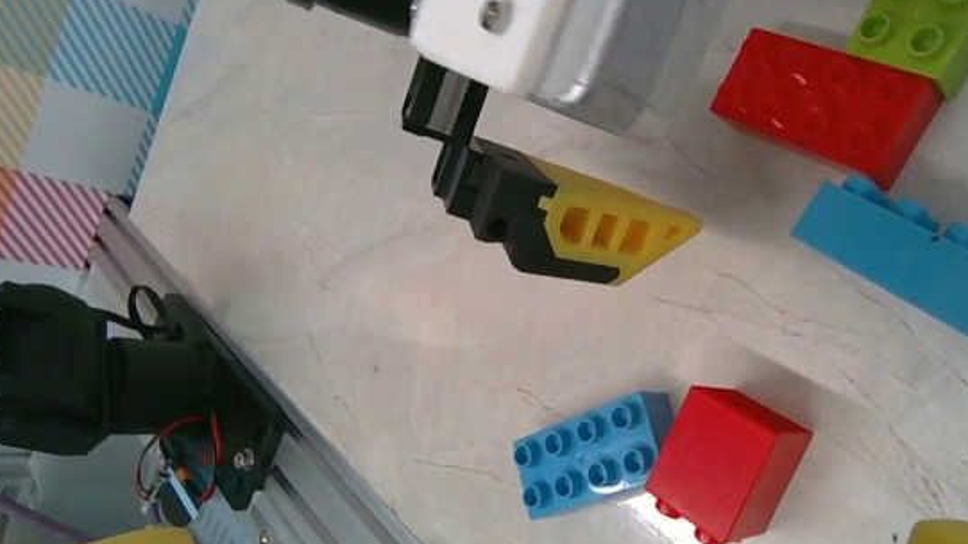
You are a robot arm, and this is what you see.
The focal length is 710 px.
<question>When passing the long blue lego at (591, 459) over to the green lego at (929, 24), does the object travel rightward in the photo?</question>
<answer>yes</answer>
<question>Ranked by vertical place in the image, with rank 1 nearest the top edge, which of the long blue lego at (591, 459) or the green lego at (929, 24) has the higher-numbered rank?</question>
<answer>the long blue lego</answer>
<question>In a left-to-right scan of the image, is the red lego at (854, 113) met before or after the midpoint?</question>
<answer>after</answer>
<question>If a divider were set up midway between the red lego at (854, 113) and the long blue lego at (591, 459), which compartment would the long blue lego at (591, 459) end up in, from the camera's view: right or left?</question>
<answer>left</answer>
